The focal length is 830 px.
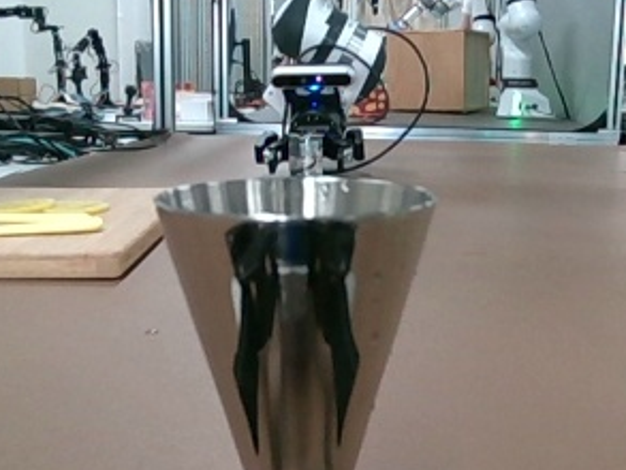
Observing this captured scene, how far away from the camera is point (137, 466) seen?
0.292 m

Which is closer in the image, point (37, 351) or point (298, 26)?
point (37, 351)

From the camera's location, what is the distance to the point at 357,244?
123 millimetres

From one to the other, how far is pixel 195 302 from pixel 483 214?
29.18 inches

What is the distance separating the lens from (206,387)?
0.366 meters

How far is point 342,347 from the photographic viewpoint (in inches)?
5.06

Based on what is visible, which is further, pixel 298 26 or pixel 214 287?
pixel 298 26

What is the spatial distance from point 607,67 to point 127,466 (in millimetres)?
2444

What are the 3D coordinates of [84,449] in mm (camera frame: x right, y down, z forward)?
(-83, 79, 306)

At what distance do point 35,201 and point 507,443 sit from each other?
53.8 cm

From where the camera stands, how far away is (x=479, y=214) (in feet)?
2.781

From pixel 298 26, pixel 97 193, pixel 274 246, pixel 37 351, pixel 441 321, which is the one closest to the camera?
pixel 274 246

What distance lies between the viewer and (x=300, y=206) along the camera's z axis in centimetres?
15.6

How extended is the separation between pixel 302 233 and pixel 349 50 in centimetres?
101.2

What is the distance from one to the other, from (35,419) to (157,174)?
2.714 feet

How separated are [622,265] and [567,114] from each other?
2.456 meters

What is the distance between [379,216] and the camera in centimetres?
12.3

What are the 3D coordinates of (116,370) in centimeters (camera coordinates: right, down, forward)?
(-9.1, 6.3, 38.7)

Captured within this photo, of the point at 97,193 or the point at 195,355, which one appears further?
the point at 97,193

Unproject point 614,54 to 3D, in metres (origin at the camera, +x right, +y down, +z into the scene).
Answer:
(0.873, -0.523, 2.360)

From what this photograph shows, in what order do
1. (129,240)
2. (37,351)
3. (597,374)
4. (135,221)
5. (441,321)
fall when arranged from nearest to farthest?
(597,374)
(37,351)
(441,321)
(129,240)
(135,221)

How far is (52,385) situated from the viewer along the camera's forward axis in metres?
0.369

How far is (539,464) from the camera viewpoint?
0.293m
